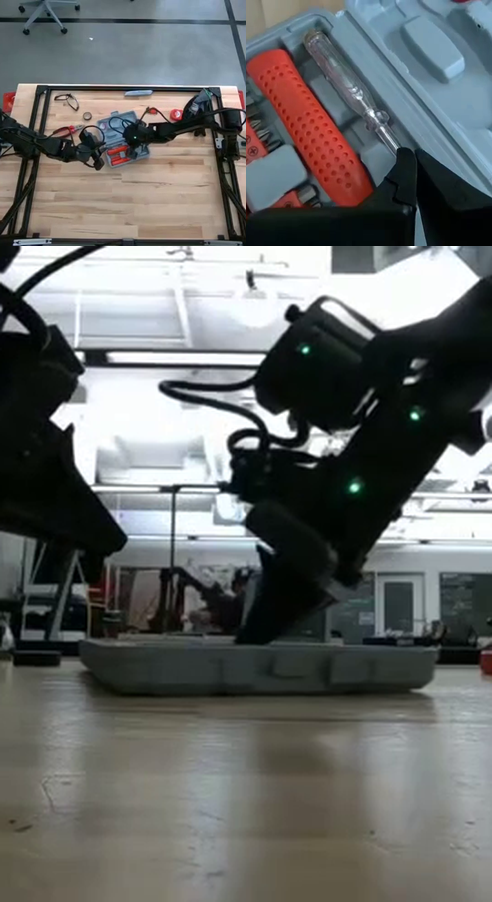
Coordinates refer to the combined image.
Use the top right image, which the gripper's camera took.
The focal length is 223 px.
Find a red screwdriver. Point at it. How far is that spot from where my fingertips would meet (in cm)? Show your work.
Where the fingertips would meet: pixel (417, 160), depth: about 10.9 cm
Red screwdriver: pixel (307, 126), depth: about 11.3 cm
Forward = object depth - fingertip depth = 11.3 - 10.9 = 0.4 cm
Right of the fingertips: about -5.6 cm
Down from the fingertips: about -1.7 cm
Total distance = sqrt(forward^2 + right^2 + down^2) = sqrt(0.4^2 + (-5.6)^2 + (-1.7)^2) = 5.9 cm
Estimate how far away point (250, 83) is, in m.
0.13
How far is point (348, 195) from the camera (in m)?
0.11
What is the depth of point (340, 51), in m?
0.13
